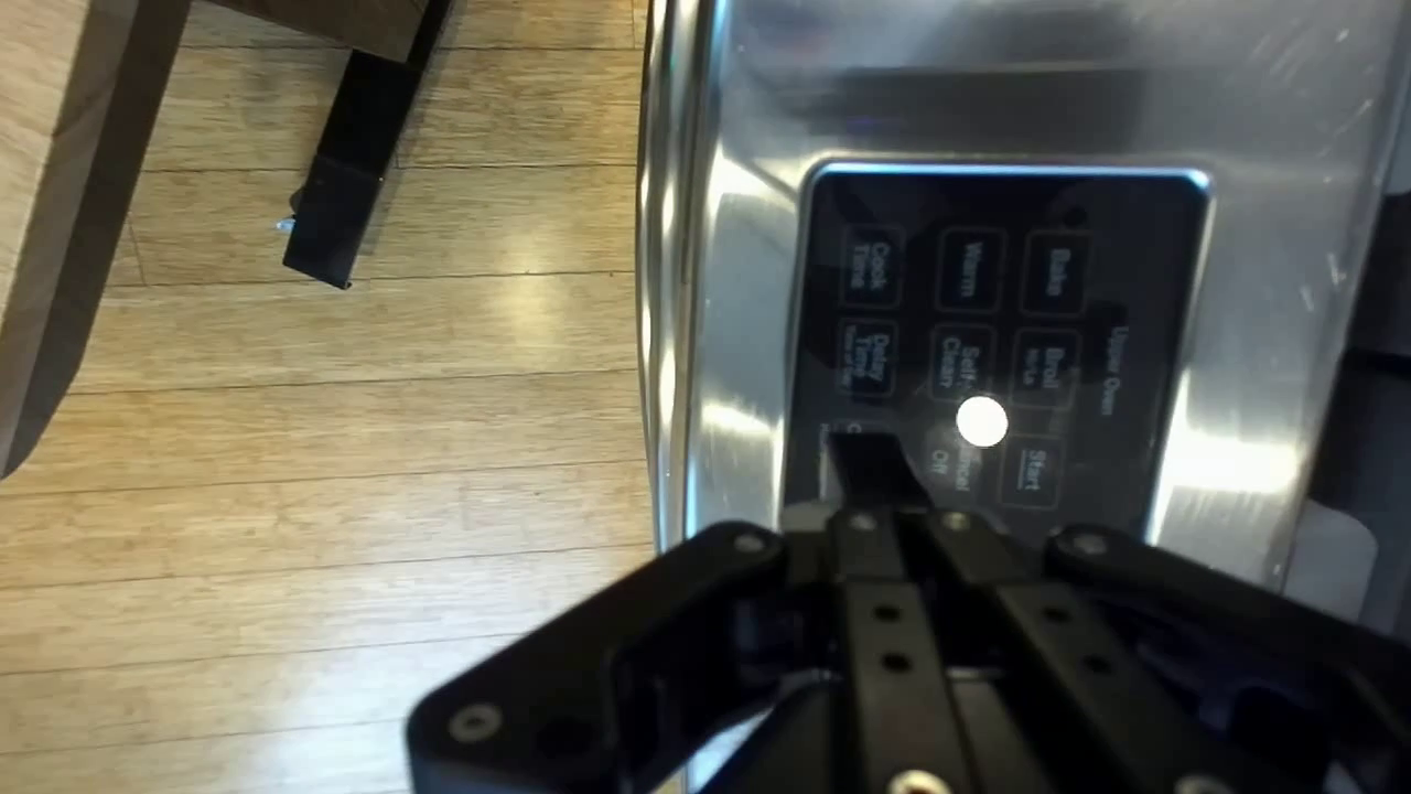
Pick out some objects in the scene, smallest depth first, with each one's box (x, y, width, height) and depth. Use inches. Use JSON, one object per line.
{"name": "stainless steel oven", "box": [637, 0, 770, 588], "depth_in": 7.3}
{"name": "wooden table", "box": [0, 0, 426, 476], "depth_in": 11.8}

